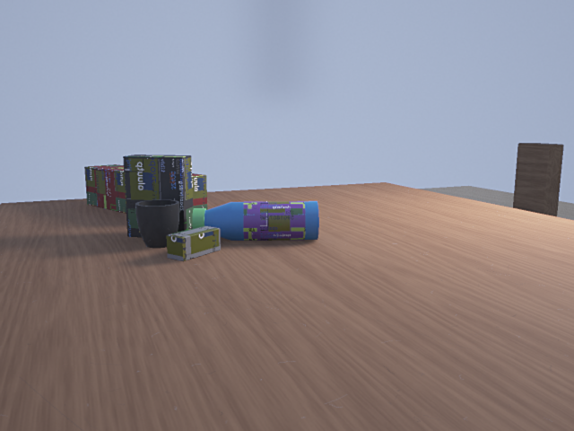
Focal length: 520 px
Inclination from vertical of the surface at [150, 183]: 0°
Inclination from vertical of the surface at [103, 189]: 0°
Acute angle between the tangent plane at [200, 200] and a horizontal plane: 90°
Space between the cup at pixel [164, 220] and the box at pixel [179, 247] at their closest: 27 millimetres
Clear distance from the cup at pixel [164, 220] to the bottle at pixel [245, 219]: 14 millimetres
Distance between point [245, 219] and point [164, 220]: 86 millimetres
